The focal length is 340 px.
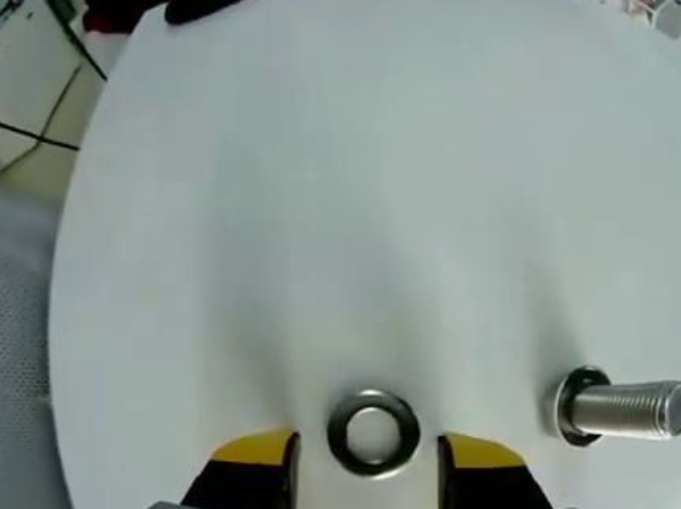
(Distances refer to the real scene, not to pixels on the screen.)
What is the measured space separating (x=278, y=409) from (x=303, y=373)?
1.8 cm

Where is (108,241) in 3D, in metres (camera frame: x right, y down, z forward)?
(-0.128, -0.011, 0.155)

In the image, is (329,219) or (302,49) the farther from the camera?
(302,49)

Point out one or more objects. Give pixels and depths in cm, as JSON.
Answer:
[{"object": "washer", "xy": [373, 433], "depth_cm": 11.6}, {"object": "desk", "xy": [389, 141], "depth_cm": 16.6}, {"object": "bolt", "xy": [623, 409], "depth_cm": 7.3}]

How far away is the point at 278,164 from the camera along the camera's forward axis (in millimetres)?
164

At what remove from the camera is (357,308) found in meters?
0.135

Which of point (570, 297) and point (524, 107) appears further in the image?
point (524, 107)

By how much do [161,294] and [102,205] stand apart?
81 mm

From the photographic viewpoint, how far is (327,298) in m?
0.137

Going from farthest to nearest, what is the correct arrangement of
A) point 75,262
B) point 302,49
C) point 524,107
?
point 302,49 → point 524,107 → point 75,262

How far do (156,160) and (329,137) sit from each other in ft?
0.335

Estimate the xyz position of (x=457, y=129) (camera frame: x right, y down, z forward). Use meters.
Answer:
(0.063, -0.070, 0.169)

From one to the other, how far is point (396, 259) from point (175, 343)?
0.342ft

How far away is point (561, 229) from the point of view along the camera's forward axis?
0.475 feet

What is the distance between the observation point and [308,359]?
0.129 m

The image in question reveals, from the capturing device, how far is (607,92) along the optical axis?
7.50 inches

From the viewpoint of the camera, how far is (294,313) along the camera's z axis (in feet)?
0.446

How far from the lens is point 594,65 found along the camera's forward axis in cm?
20.5
